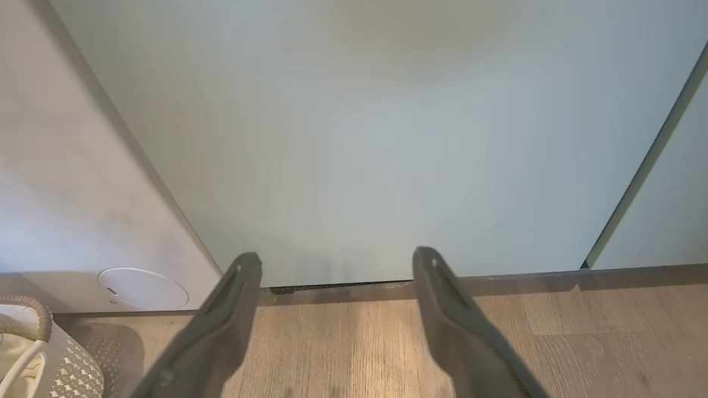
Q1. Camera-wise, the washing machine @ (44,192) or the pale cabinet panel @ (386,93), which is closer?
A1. The pale cabinet panel.

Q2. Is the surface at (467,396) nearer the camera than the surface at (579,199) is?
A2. Yes.

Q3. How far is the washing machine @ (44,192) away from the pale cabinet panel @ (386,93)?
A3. 32.8 centimeters.

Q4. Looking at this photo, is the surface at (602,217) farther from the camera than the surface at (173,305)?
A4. No.

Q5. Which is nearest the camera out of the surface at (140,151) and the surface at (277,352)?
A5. The surface at (140,151).

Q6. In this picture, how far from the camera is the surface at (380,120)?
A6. 28.3 centimeters.

